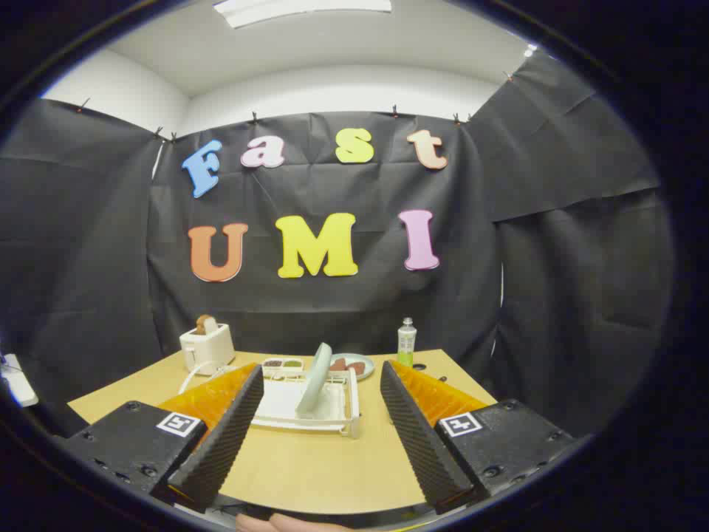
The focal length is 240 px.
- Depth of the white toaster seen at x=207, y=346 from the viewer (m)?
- The depth of the white toaster seen at x=207, y=346 is 0.587 m.
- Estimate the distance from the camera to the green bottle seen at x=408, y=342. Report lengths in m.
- In this image, the depth of the green bottle seen at x=408, y=342 is roughly 0.700 m.
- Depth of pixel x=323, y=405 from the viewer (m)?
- Measured from the camera, pixel x=323, y=405 is 0.496 m away.
